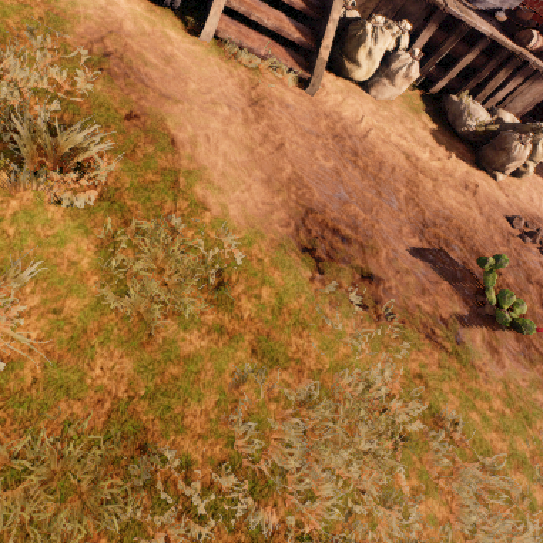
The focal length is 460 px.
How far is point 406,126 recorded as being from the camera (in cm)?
537

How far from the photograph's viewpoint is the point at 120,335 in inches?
92.9

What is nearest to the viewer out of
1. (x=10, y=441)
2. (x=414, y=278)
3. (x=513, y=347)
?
(x=10, y=441)

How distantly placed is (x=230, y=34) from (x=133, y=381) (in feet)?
10.6

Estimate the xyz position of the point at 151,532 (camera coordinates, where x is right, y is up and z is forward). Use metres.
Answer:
(-0.56, -1.17, 2.20)

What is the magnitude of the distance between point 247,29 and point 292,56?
0.53 meters

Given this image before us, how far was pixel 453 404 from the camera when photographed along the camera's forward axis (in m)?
3.44

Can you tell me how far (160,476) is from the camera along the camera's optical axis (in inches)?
90.3

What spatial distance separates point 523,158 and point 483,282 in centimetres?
237

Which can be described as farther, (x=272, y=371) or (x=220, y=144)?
(x=220, y=144)

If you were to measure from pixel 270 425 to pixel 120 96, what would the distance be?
2275mm

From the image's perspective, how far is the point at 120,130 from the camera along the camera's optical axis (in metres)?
2.77

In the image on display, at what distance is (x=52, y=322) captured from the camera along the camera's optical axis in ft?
7.30

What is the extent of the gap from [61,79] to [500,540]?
389 cm

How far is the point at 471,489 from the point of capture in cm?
310

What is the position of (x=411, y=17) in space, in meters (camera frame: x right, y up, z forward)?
(1.71, 3.16, 5.55)

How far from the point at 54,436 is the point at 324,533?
147cm

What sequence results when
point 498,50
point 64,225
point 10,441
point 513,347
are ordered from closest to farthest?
point 10,441 → point 64,225 → point 513,347 → point 498,50

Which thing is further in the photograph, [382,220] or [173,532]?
[382,220]

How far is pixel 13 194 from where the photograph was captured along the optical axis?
2275mm

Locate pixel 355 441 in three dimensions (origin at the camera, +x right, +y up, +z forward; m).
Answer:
(0.45, -0.94, 2.82)

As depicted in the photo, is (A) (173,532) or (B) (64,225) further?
(B) (64,225)

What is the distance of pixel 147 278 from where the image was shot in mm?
2485
